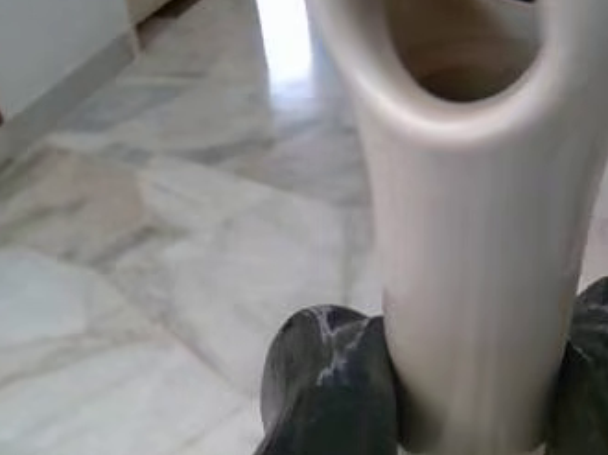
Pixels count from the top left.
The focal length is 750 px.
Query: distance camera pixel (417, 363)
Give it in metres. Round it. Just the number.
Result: 0.08
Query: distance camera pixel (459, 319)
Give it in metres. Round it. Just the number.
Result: 0.07
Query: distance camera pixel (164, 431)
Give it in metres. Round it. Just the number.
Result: 1.09
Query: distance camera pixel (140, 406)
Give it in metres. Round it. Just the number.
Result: 1.14
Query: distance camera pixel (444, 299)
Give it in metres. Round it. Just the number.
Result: 0.07
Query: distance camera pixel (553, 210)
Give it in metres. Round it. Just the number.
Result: 0.07
